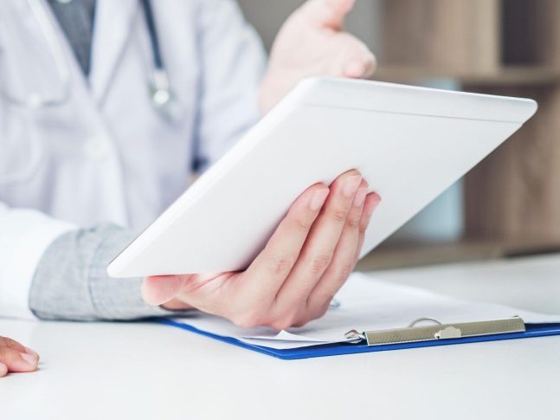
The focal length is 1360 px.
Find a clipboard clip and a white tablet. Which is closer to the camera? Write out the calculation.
Clipboard clip: pixel (435, 332), depth ≈ 79.0 cm
White tablet: pixel (323, 151), depth ≈ 71.8 cm
Depths: 71.8 < 79.0
Closer: white tablet
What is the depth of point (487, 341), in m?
0.80
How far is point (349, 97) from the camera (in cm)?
68.0
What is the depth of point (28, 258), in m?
0.95
